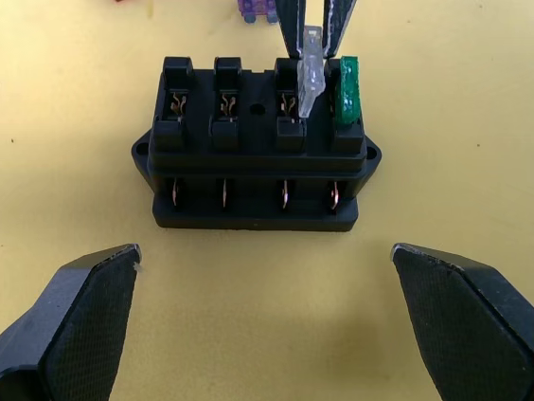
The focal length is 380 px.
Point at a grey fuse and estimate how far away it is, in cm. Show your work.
Location: (311, 82)
Edges: (311, 26), (311, 111)
Span in the image = 111 - 26 = 85 px
Real span: about 2.0 cm
Distance = focal length * real span / span in the image = 380 * 2.0 / 85 = 8.9 cm
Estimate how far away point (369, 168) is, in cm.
11.9
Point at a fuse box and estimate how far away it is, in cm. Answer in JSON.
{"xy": [255, 152], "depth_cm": 10.0}
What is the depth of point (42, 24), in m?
0.165
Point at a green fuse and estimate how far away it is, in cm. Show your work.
Location: (347, 91)
Edges: (347, 56), (347, 124)
Span in the image = 124 - 56 = 68 px
Real span: about 1.8 cm
Distance = focal length * real span / span in the image = 380 * 1.8 / 68 = 10.1 cm
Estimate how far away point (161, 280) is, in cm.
11.1
